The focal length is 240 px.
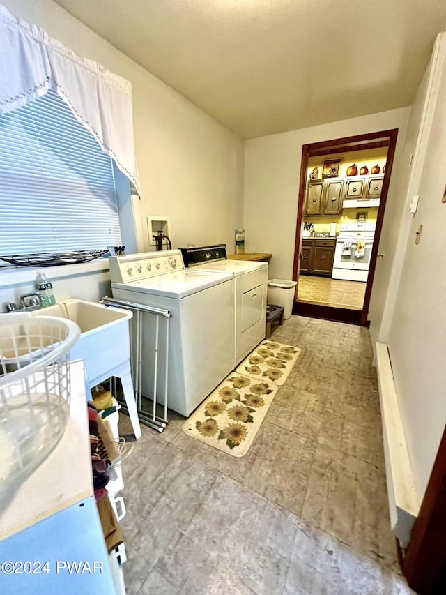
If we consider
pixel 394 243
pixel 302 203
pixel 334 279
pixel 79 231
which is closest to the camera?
pixel 79 231

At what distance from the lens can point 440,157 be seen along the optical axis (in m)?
1.35

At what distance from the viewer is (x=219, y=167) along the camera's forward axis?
2.91 meters

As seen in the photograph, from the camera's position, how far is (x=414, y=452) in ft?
3.54

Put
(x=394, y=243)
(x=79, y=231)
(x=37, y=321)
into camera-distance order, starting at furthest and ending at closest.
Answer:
(x=394, y=243) > (x=79, y=231) > (x=37, y=321)

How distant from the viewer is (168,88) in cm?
206

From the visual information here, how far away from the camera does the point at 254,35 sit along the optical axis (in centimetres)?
153

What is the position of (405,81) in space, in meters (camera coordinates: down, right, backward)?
(-1.82, 1.54, -2.04)

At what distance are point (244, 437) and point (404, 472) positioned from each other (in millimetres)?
805

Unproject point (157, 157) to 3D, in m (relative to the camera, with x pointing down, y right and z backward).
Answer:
(-1.19, -0.56, -2.06)

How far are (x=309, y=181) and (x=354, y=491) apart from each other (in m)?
5.76

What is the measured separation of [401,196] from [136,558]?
2.97 m

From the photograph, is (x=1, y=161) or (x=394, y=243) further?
(x=394, y=243)

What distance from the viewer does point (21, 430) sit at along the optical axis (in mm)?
535

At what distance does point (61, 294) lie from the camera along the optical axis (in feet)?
4.99

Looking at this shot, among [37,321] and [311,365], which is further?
[311,365]

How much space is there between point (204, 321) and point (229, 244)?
1995 millimetres

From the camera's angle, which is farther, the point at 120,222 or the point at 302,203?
the point at 302,203

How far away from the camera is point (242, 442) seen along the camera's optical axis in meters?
1.47

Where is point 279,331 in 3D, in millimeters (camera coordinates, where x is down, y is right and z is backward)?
(425, 698, -3008)

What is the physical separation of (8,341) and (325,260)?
5645mm

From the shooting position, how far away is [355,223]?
5.31 metres

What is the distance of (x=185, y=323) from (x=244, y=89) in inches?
84.0
